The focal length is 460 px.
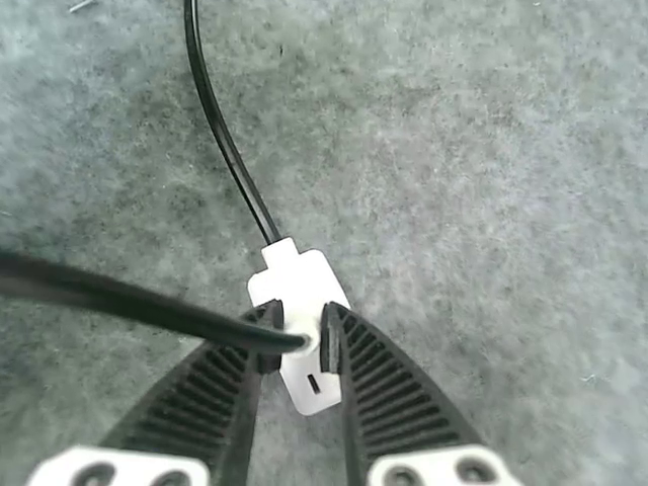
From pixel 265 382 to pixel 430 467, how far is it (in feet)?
0.311

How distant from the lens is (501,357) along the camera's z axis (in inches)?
7.12

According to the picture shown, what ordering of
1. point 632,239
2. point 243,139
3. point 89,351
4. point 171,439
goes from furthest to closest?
point 632,239 → point 243,139 → point 89,351 → point 171,439

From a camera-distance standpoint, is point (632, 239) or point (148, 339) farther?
point (632, 239)

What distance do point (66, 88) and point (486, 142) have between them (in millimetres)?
162

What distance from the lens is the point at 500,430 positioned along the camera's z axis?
17.7 cm

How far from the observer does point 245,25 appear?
179 millimetres

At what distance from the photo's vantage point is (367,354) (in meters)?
0.111

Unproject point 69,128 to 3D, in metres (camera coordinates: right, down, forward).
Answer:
(-0.092, -0.040, 0.160)

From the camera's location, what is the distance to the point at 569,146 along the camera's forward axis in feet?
0.663

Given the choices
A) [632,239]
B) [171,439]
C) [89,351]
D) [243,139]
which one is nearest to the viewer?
[171,439]

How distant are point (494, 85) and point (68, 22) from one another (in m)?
0.169

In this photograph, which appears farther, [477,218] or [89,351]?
[477,218]

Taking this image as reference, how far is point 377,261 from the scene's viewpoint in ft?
0.577

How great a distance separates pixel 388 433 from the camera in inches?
3.37

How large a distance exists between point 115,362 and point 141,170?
6.7 cm

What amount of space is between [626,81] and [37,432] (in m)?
0.278

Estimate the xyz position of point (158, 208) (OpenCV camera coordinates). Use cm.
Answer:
(-6.2, -1.3, 16.2)

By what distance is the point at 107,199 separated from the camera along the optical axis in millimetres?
159

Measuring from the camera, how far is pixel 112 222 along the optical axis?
0.158 metres

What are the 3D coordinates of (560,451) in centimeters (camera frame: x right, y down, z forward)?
(8.9, 8.2, 18.1)

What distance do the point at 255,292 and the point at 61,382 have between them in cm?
6.8

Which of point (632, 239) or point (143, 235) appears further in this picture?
point (632, 239)
